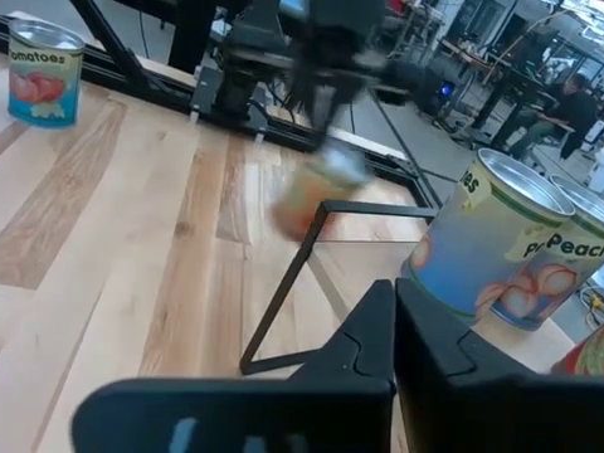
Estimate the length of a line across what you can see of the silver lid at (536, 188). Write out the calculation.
Actual span ≈ 6.7 cm
Edges: (477, 151), (574, 212)
Span in the image = √((574 - 477)² + (212 - 151)²) = 115 px
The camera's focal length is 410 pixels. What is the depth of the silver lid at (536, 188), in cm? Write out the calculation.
Distance from the camera = focal length × actual span / span in the image = 410 × 6.7 / 115 = 23.9 cm
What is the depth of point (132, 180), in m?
0.469
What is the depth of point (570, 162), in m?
4.609
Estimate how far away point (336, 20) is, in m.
0.355
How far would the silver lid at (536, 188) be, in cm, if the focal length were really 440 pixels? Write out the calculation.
Distance from the camera = focal length × actual span / span in the image = 440 × 6.7 / 115 = 25.6 cm
